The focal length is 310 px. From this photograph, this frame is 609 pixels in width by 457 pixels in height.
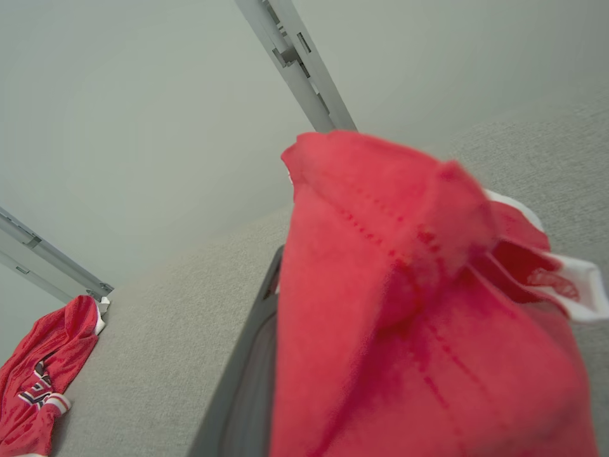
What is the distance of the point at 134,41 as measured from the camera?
56.6 cm

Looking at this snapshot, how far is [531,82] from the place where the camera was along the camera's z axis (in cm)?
53.3

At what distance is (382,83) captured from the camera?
0.565m

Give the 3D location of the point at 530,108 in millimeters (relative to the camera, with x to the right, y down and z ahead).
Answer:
(209, -112, 295)

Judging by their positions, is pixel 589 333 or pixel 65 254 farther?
pixel 65 254

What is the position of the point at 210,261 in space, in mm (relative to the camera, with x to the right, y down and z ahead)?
(-124, 44, 408)

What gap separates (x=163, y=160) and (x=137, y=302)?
1.339 feet

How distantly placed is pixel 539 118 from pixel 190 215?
771 mm

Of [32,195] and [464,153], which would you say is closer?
[464,153]

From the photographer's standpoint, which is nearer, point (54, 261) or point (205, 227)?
point (205, 227)

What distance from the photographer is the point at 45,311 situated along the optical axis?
935 millimetres

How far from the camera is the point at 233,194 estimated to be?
781 mm

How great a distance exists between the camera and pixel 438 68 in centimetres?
53.8

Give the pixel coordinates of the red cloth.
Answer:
[422, 317]

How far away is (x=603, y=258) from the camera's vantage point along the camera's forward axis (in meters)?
0.164

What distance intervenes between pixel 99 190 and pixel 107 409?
2.275 feet

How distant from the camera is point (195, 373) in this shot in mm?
265

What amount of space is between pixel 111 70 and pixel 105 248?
59.7 cm
